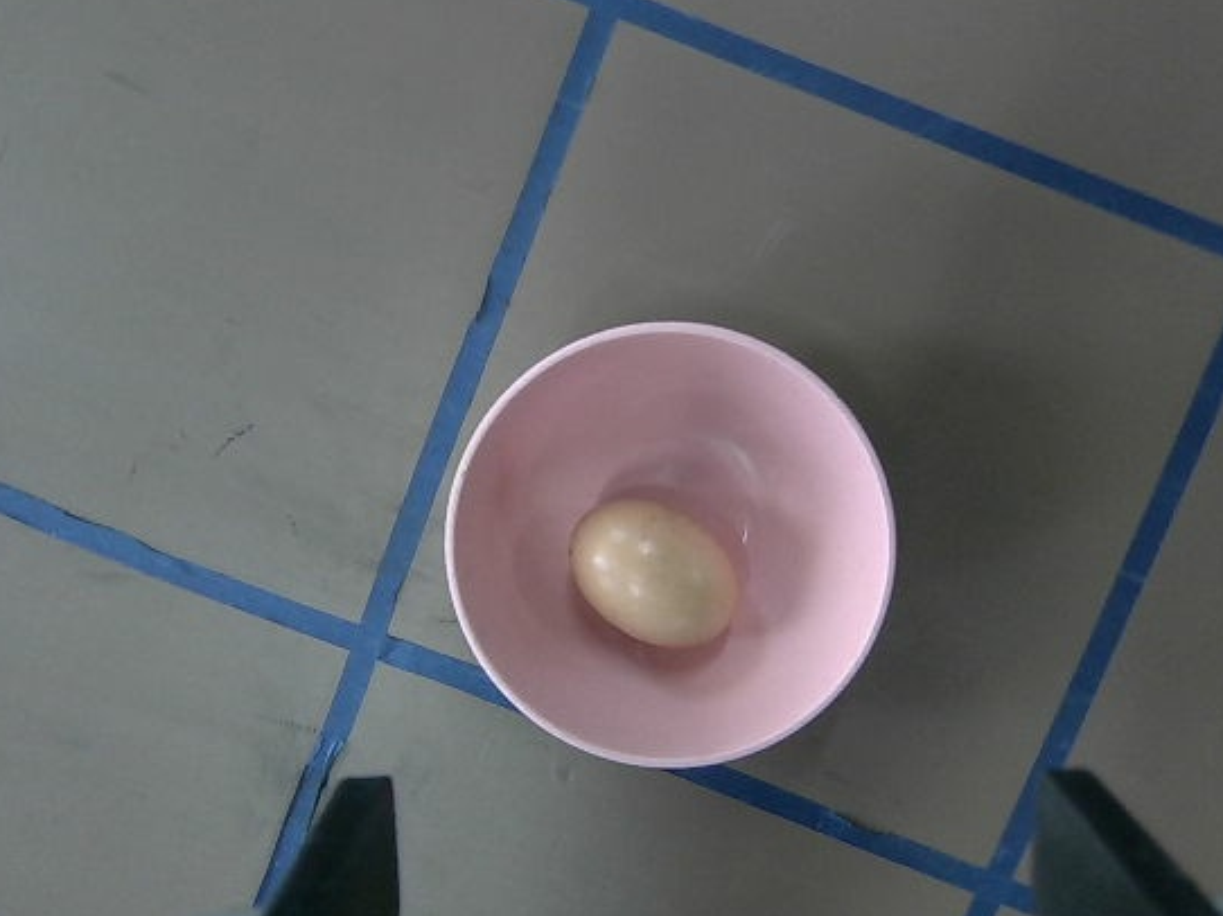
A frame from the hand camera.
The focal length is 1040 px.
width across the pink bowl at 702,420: 0.134 meters
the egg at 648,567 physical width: 0.057 meters
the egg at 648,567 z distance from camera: 0.333 meters
